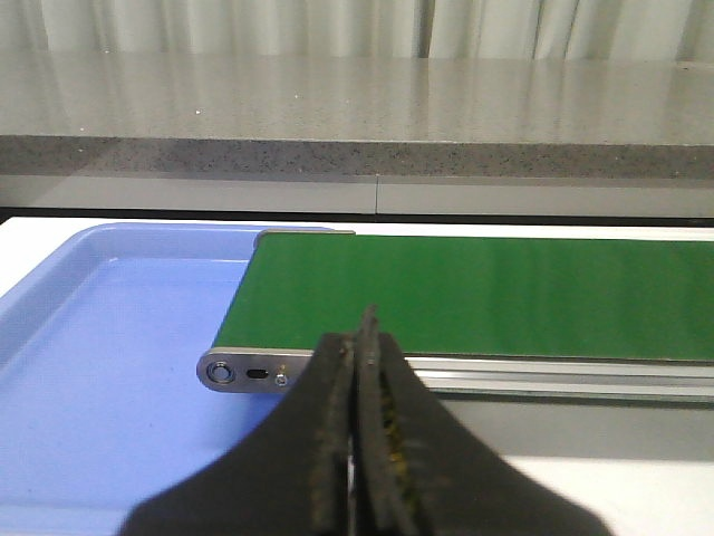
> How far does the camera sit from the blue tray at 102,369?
15.3 inches
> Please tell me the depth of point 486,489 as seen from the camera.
2.5 inches
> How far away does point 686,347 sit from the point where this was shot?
12.2 inches
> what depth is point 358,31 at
43.6 inches
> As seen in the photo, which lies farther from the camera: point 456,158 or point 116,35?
Point 116,35
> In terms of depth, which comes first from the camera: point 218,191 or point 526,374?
Point 526,374
